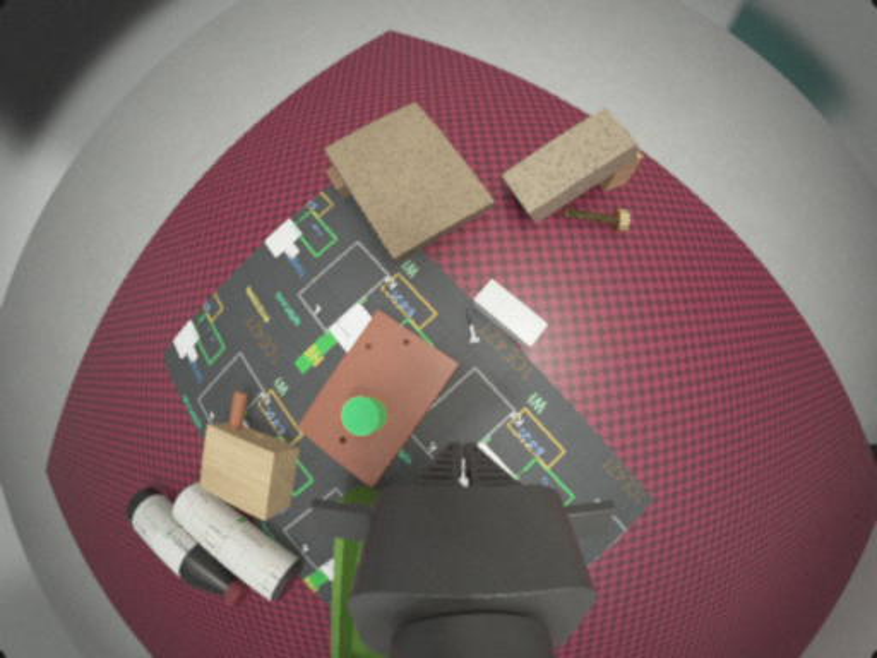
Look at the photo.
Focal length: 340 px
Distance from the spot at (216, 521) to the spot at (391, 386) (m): 0.210 m
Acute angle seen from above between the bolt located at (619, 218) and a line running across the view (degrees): 5°
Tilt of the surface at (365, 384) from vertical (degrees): 90°
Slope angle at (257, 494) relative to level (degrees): 1°
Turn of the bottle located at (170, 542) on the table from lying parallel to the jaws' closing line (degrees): 23°
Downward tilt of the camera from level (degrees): 77°
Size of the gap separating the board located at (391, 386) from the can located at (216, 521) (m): 0.105 m
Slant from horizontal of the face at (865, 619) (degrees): 90°
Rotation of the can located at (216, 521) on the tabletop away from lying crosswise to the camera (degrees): 27°
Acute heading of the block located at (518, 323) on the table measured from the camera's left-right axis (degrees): 41°
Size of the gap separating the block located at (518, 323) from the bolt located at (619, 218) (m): 0.100 m
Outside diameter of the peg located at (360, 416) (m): 0.028 m
